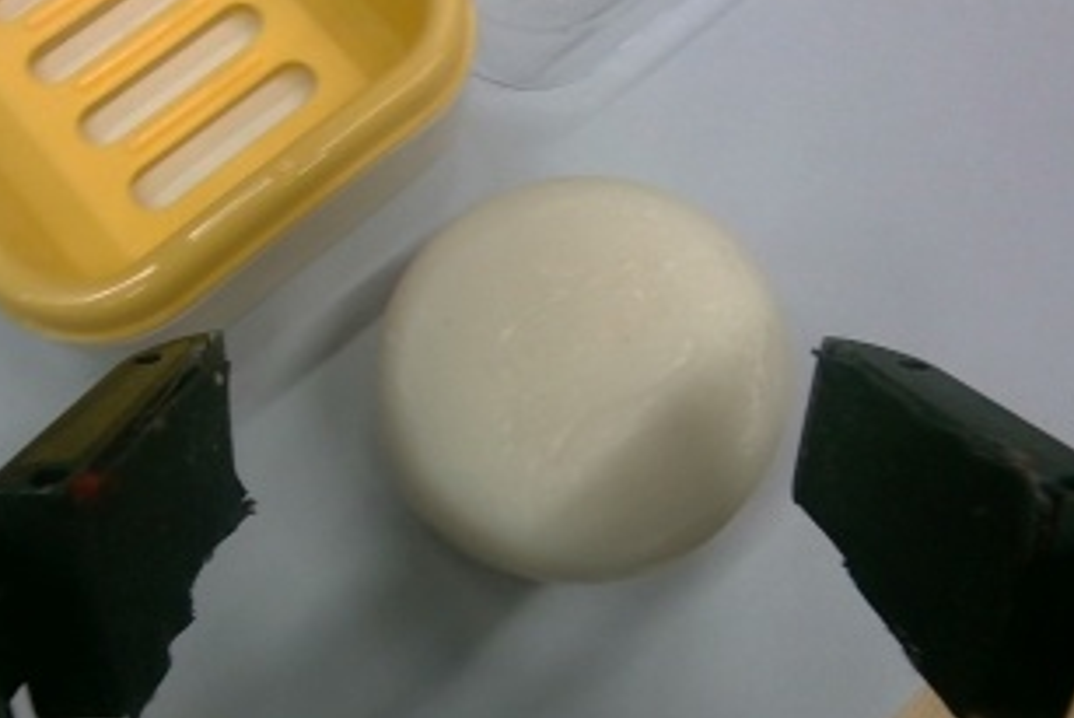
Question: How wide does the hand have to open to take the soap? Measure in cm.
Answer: 6.1 cm

